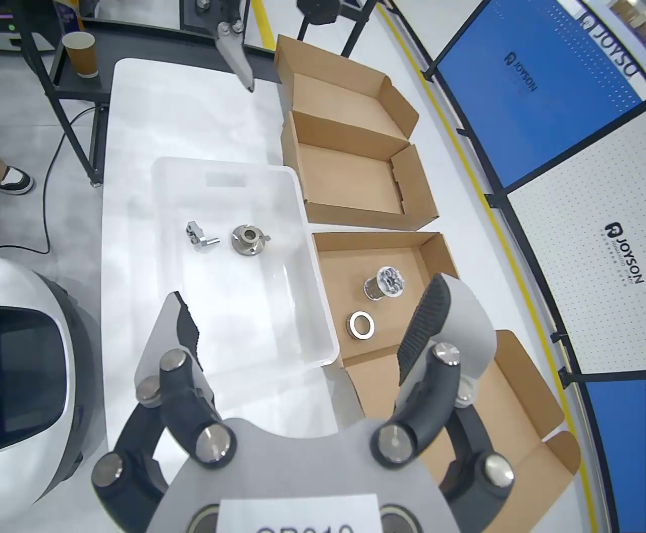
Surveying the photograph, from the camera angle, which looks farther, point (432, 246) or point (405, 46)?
point (405, 46)

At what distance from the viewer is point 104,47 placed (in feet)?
2.328

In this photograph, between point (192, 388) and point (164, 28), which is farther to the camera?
point (164, 28)

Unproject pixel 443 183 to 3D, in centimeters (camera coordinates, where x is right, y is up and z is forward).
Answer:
(94.8, 58.7, 177.9)

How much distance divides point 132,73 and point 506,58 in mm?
2576

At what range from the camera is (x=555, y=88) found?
1524 mm

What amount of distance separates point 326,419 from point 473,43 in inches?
115.68

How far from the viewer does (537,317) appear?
1698 millimetres

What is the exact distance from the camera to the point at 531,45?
1574mm

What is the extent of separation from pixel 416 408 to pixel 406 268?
513mm

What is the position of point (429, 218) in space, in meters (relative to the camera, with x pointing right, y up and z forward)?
(0.258, 0.101, 0.553)

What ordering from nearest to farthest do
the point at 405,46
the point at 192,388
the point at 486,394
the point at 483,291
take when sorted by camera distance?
the point at 192,388
the point at 486,394
the point at 483,291
the point at 405,46

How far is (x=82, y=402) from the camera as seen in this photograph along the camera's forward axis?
21.45 inches

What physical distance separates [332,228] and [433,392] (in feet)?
1.458

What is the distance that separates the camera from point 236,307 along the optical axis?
14.44 inches

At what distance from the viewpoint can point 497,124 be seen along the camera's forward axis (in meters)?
1.883

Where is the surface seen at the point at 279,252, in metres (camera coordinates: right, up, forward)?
(-0.066, 0.016, 0.421)

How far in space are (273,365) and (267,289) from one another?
0.115 metres

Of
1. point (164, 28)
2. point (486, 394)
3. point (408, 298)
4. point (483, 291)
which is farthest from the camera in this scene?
point (483, 291)

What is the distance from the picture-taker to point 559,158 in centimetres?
158.9

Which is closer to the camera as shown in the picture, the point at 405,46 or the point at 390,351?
the point at 390,351

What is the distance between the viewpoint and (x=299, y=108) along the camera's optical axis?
53.1cm

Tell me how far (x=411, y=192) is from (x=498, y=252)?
5.337ft
